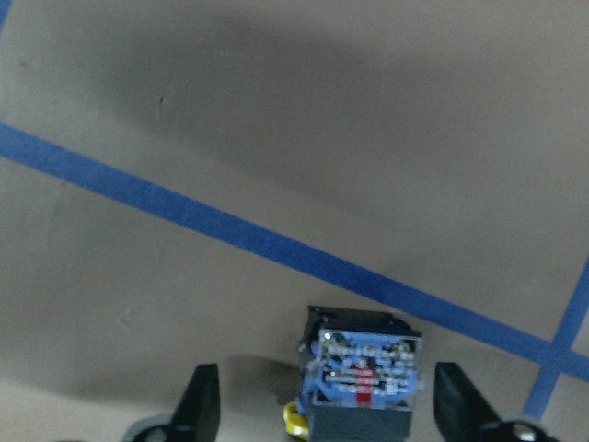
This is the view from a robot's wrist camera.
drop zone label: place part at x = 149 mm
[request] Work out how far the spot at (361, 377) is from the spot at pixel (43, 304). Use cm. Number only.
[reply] 10.8
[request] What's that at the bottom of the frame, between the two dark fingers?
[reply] It's a small boxy dark component with a shiny blue-silver face and a red mark in the middle.
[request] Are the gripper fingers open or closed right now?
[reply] They're open, with a gap between them.
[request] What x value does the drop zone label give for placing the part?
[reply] The label gives x = 149 mm.
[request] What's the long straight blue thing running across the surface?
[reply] It's a blue stripe, like a line of tape, on the grey surface.
